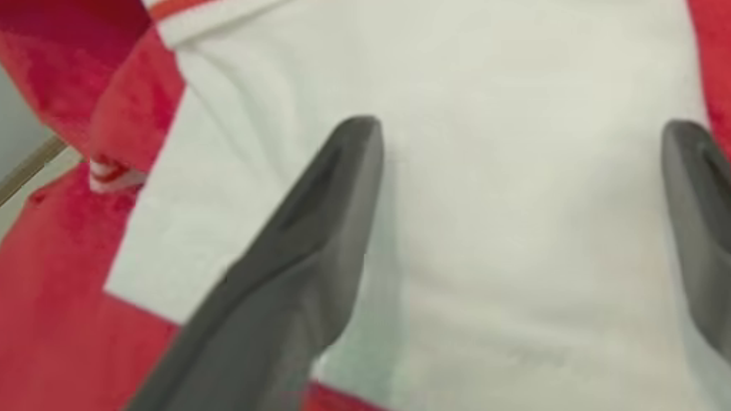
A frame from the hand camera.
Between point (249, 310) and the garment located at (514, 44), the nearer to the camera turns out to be point (249, 310).
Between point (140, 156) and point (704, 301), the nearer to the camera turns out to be point (704, 301).
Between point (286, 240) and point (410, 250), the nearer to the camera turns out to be point (286, 240).
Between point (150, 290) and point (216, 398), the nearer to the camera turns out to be point (216, 398).
